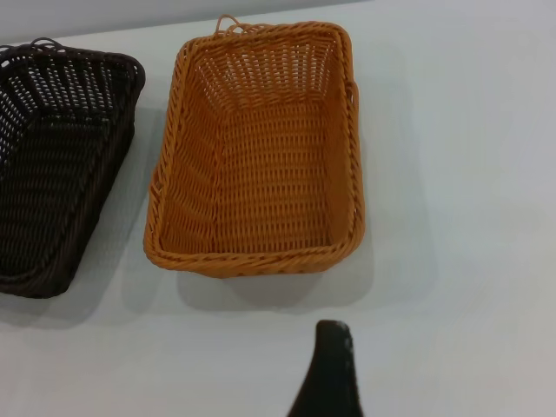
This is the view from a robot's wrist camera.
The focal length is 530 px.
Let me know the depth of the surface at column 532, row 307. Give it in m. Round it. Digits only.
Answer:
0.47
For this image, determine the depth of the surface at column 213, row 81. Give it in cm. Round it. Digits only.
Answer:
61
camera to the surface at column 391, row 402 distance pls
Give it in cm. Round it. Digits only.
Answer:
44
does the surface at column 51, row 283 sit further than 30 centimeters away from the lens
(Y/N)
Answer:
Y
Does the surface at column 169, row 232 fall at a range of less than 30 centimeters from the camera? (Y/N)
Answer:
N
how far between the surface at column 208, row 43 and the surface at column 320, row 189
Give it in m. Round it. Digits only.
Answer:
0.20
